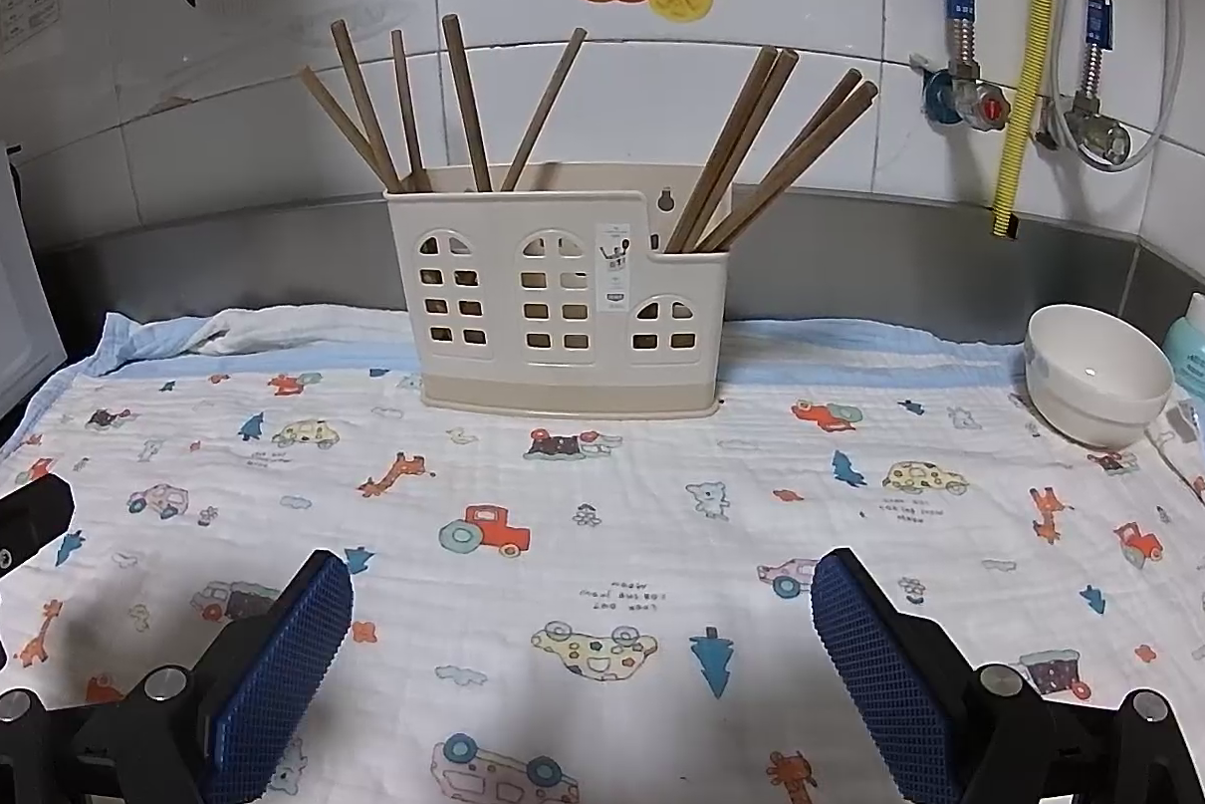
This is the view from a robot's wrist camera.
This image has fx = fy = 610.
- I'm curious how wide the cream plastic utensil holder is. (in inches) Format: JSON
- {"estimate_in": 7.4}
